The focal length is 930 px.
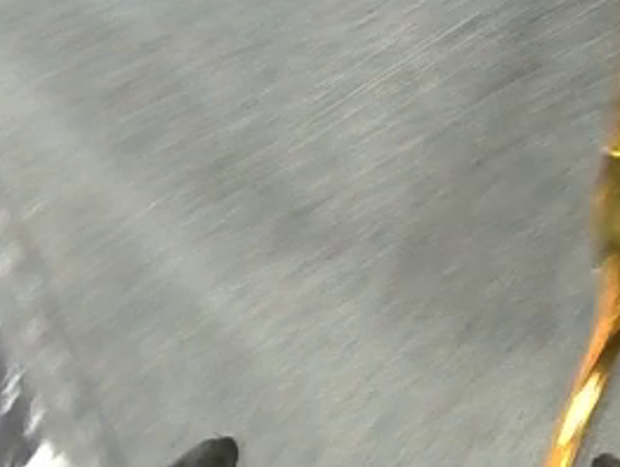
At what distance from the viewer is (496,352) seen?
18.1 cm

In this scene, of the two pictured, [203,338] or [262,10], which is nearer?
[262,10]

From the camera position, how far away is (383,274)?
0.198 metres

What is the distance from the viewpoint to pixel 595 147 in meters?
0.159

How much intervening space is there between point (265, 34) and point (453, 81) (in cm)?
5.0

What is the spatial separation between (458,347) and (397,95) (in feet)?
0.171

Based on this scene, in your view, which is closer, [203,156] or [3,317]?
[203,156]

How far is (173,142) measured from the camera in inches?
9.25

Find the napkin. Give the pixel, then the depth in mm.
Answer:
(307, 121), 204 mm

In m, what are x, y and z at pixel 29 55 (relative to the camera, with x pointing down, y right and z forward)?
(-0.047, -0.075, 0.266)

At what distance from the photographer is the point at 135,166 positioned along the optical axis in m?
0.246

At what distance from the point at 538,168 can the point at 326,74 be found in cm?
5.3

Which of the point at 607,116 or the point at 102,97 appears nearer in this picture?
the point at 607,116

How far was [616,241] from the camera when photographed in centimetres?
15.9

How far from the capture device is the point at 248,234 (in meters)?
0.223

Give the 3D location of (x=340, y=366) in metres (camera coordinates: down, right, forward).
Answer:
(0.031, 0.007, 0.212)

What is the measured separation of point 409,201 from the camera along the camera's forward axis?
0.622 ft

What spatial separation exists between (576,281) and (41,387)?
0.636 ft
